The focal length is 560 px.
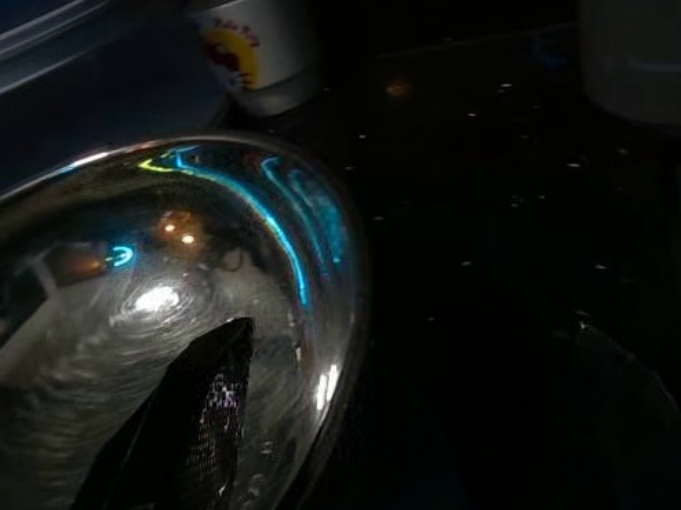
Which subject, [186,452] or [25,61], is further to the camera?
[25,61]

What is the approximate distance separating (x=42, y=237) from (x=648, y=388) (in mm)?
198

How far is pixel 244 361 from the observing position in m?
0.103

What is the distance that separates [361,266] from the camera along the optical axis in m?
0.131

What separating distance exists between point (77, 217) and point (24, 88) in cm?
18.1

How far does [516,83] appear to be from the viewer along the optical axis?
0.337 meters

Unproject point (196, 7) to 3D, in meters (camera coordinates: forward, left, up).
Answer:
(0.396, 0.103, 0.178)

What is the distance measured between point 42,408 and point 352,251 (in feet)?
0.400

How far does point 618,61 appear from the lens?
0.852ft

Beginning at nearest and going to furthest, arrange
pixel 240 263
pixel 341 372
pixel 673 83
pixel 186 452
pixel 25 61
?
pixel 186 452 < pixel 341 372 < pixel 240 263 < pixel 673 83 < pixel 25 61

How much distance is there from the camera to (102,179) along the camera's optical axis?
0.648 feet

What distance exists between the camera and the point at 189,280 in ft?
0.619

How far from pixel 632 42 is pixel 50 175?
10.07 inches

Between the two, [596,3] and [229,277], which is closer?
[229,277]

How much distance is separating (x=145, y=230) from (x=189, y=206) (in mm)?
21

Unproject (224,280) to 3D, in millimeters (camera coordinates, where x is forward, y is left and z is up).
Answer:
(181, 38, -8)

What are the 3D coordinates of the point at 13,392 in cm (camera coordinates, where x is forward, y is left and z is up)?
(18.9, 10.9, -4.6)

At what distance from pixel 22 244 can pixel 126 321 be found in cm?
4.8

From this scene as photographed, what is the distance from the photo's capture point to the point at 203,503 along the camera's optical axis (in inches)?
3.20

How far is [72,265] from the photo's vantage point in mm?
203

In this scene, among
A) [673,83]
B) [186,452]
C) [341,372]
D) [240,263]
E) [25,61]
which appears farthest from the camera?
[25,61]

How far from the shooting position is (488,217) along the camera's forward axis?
0.250 meters

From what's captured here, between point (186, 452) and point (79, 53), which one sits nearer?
point (186, 452)
